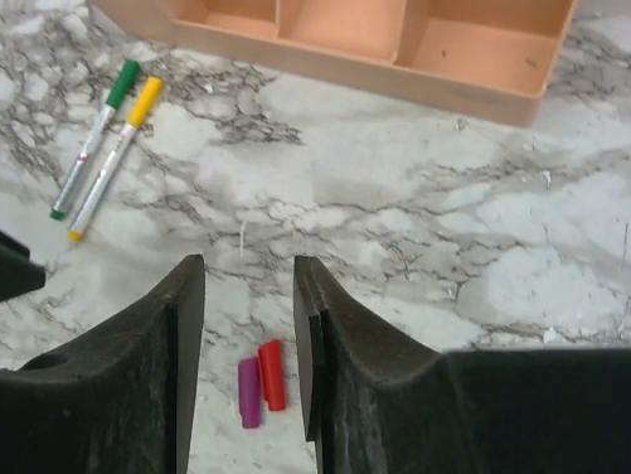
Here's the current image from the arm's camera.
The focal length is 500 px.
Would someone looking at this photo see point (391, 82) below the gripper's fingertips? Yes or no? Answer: No
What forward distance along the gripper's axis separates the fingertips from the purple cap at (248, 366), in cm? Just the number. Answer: 3.8
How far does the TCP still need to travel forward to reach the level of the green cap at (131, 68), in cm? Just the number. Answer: 25.7
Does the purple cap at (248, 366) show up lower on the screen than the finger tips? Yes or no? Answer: Yes
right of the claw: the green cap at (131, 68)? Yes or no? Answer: No
